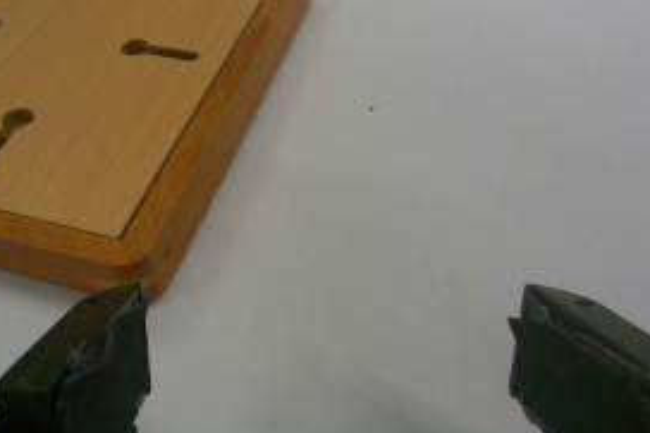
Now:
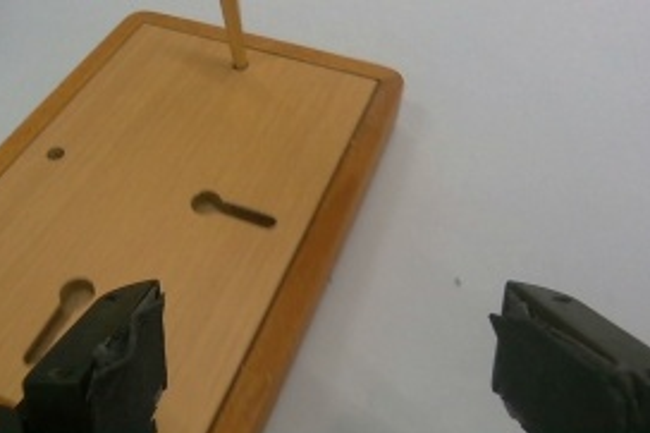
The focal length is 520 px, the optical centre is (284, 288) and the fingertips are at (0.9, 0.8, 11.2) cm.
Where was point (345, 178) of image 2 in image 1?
[261, 19]
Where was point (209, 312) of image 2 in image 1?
[138, 123]
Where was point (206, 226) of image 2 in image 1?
[134, 64]
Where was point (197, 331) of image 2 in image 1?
[127, 137]
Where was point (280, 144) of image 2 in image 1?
[202, 1]
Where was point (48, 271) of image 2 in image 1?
out of view
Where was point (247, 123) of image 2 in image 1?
out of view
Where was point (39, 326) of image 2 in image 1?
out of view
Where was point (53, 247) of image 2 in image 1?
out of view
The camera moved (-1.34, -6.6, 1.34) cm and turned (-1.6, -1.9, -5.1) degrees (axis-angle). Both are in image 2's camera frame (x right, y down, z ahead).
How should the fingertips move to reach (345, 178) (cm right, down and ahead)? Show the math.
Same point in image 1: (261, 19)
Lens distortion: small
With the camera's turn undone = (261, 19) rotated by (1.6, 1.9, 5.1) degrees = (303, 0)
Disparity in y = 0 - 178 = -178 px
Pixels from centre = 0 - 288 = -288 px
Depth = (focal length × move down - pixels from centre × move ahead) / disparity = (520 × (-6.6) - (-288) × 1.34) / (-178) = (-3432 - (-385.92)) / (-178) = -3046.08 / (-178) = 17.1 cm
Right of the camera = (x - centre x) × depth / focal length = (345 - 284) × 17.1 / 520 = 2.0 cm
Down from the camera = (y - centre y) × depth / focal length = (178 - 288) × 17.1 / 520 = -3.6 cm
From the fingertips = (right, down, depth) - fingertips = (2.0, -3.6, 17.1) - (0.9, 0.8, 11.2) = (1.1, -4.4, 5.9) cm
Between the fingers? no
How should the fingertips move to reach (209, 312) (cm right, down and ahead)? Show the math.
Same point in image 1: (138, 123)
Lens distortion: small
With the camera's turn undone = (138, 123) rotated by (1.6, 1.9, 5.1) degrees = (171, 97)
Disparity in y = 97 - 312 = -215 px
Pixels from centre = 97 - 288 = -191 px
Depth = (focal length × move down - pixels from centre × move ahead) / disparity = (520 × (-6.6) - (-191) × 1.34) / (-215) = (-3432 - (-255.94)) / (-215) = -3176.06 / (-215) = 14.8 cm
Right of the camera = (x - centre x) × depth / focal length = (209 - 284) × 14.8 / 520 = -2.1 cm
Down from the camera = (y - centre y) × depth / focal length = (312 - 288) × 14.8 / 520 = 0.7 cm
From the fingertips = (right, down, depth) - fingertips = (-2.1, 0.7, 14.8) - (0.9, 0.8, 11.2) = (-3.0, -0.1, 3.6) cm
Between the fingers? no
